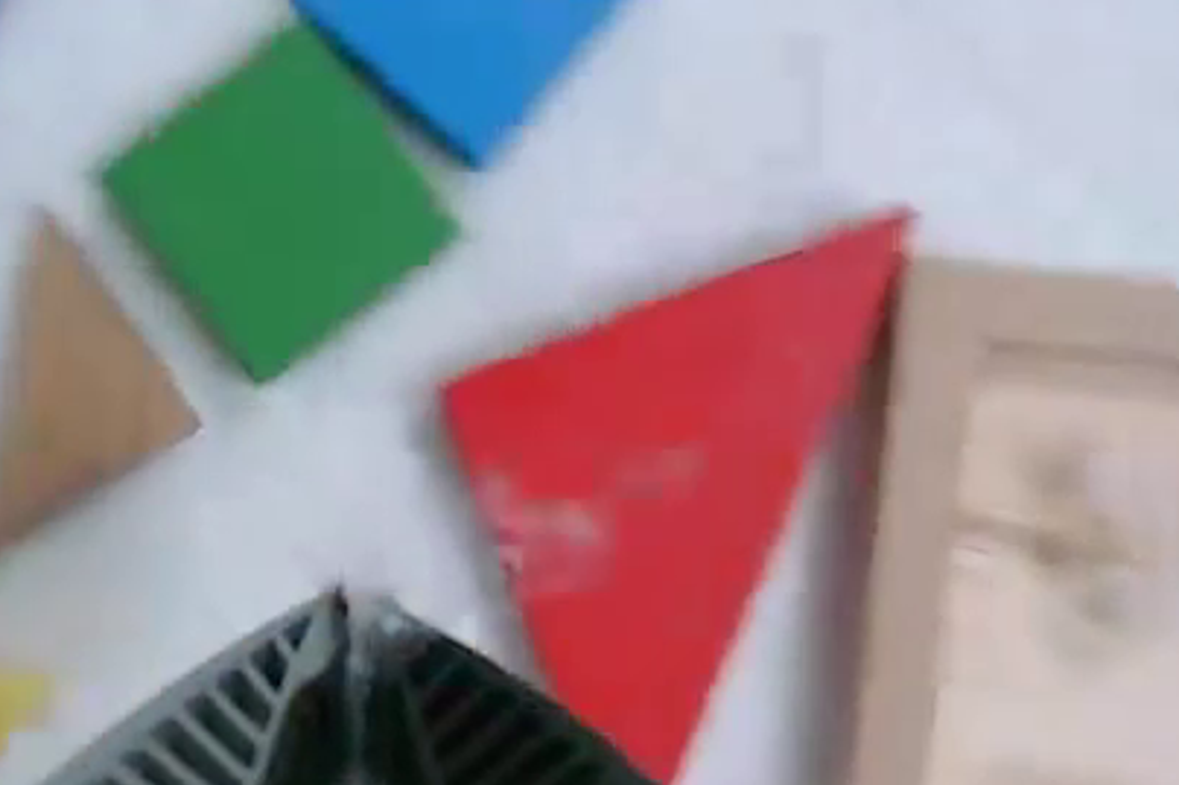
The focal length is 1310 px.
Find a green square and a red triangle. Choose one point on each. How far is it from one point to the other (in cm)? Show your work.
Green square: at (278, 196), depth ≈ 17.1 cm
Red triangle: at (663, 468), depth ≈ 17.3 cm
Offset in the image plane ≈ 6.2 cm
Depth offset = 17.3 - 17.1 = 0.2 cm
Distance = sqrt(offset in the image plane^2 + depth offset^2) = sqrt(6.2^2 + 0.2^2) = 6.2 cm
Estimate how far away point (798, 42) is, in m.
0.172
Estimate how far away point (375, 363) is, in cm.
17.6
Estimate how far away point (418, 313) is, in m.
0.175
